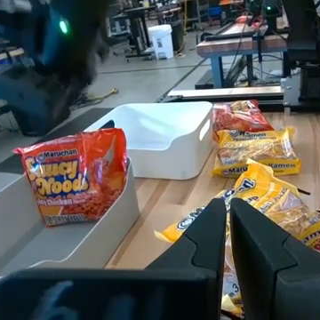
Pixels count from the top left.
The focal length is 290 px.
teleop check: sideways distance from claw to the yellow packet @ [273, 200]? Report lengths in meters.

0.055 meters to the right

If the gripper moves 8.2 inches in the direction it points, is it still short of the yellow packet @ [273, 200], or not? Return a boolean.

False

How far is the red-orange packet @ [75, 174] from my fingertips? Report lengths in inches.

11.9 inches

